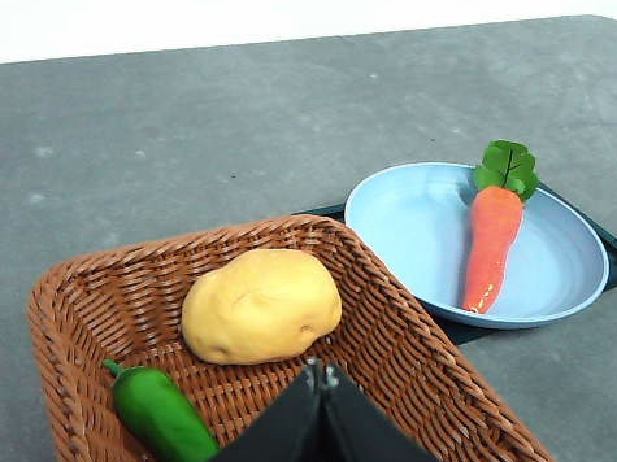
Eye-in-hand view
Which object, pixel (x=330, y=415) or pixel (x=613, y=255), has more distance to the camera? Looks like pixel (x=613, y=255).
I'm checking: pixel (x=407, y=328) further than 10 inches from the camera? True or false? True
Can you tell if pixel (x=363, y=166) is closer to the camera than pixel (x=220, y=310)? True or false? False
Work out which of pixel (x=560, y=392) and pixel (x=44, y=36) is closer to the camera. Pixel (x=560, y=392), I think.
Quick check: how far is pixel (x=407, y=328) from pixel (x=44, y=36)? Straight line: 21.8 inches.
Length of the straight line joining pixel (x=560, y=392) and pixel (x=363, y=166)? 11.2 inches or so.
